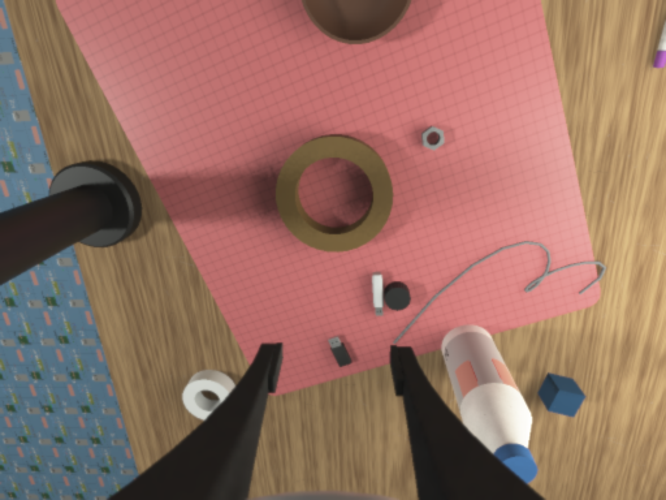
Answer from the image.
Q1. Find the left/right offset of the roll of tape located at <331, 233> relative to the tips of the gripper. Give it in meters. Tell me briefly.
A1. 0.009 m left, more or less.

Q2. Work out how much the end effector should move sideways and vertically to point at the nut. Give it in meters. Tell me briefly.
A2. 0.080 m right and 0.043 m up, then it's aligned.

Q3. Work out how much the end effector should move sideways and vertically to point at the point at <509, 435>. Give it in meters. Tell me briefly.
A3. Roughly 0.138 m right and 0.179 m down.

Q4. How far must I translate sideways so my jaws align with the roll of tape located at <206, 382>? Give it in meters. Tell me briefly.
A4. Roughly 0.158 m left.

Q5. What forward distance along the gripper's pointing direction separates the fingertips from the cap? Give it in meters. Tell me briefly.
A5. Around 0.288 m forward.

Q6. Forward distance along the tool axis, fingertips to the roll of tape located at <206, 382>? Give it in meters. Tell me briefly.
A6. 0.298 m forward.

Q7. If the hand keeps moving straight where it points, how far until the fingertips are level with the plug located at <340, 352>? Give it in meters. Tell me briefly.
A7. Still 0.299 m.

